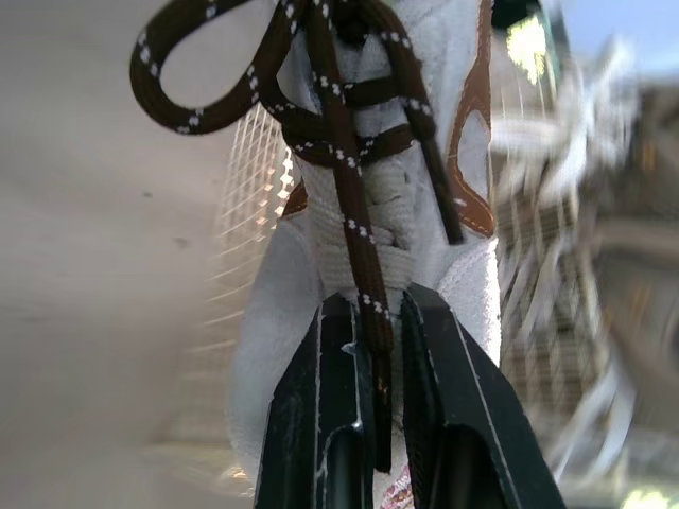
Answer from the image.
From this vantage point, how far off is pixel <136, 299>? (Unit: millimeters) About 229 mm
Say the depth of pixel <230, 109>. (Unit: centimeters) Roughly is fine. About 7 cm
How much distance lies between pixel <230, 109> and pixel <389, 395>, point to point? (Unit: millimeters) About 58 mm
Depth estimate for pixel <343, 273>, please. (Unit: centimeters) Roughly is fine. About 8 cm
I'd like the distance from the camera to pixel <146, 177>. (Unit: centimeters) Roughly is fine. About 25 cm
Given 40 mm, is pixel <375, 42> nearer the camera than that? No
